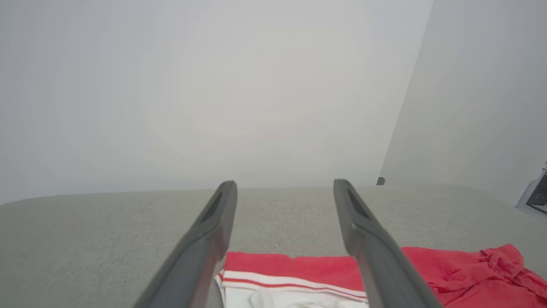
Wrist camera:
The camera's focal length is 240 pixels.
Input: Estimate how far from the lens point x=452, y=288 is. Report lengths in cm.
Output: Approximately 26 cm.
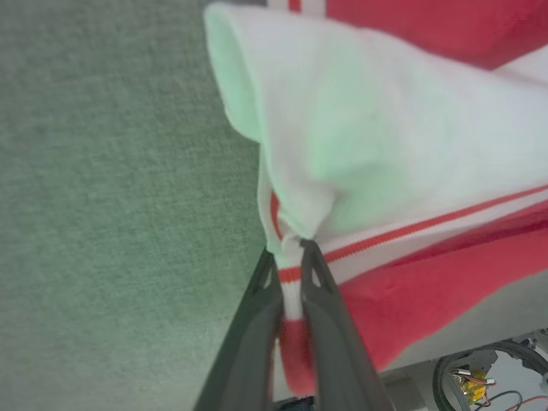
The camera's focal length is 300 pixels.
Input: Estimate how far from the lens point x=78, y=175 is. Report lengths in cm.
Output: Approximately 9 cm.
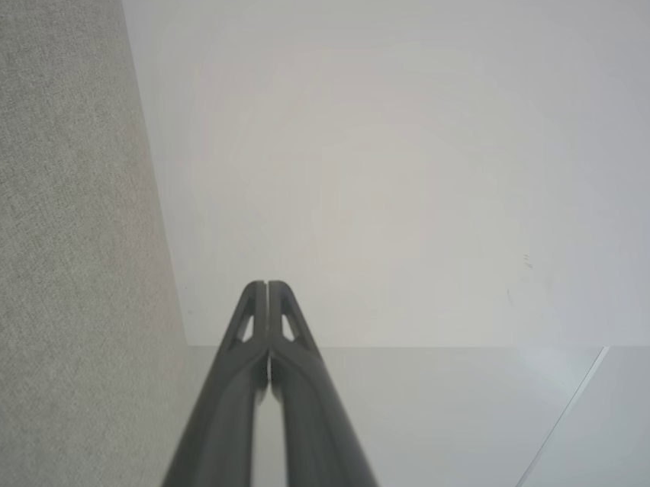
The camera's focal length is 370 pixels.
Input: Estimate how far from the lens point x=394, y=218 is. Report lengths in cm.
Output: Approximately 64 cm.
